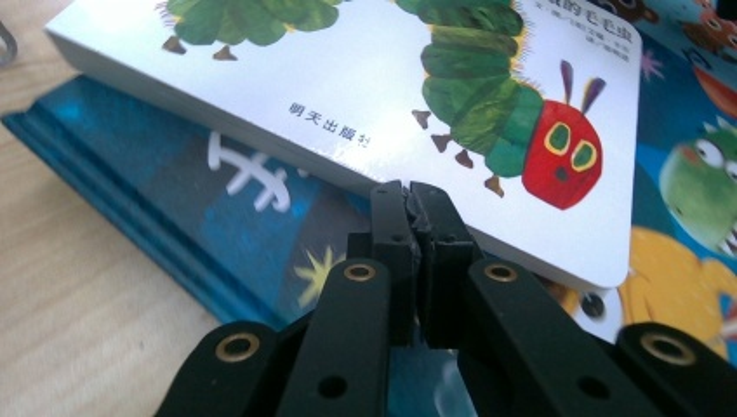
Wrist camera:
Between point (x=696, y=110) and point (x=167, y=26), the more distant from the lens is point (x=696, y=110).
Point (x=532, y=202) and point (x=310, y=233) sit about 6.2 centimetres from each other.
Point (x=167, y=26) lies at a distance from point (x=398, y=374) of about 10.9 centimetres.
The camera is separated from point (x=87, y=183) by 10.3 centimetres.
Measured from the camera, point (x=310, y=233) is 10.9 centimetres away.
Point (x=87, y=183) and point (x=233, y=51) are 5.4 centimetres apart.
The camera is separated from point (x=532, y=202) by 10.1 centimetres.
